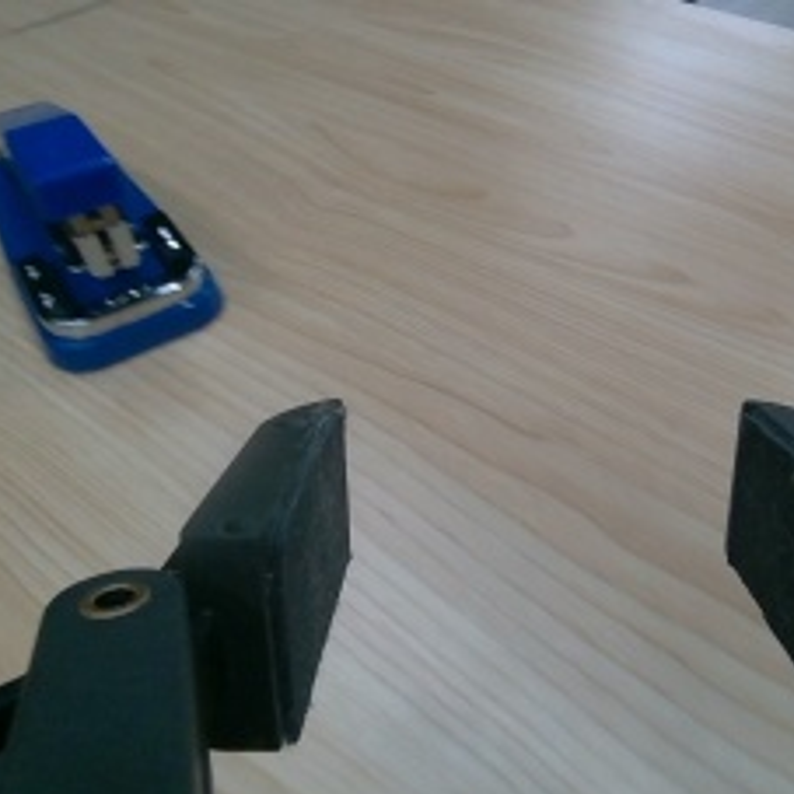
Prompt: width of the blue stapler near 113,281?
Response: 5.1 cm.

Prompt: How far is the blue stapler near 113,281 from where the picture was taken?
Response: 24.8 cm.

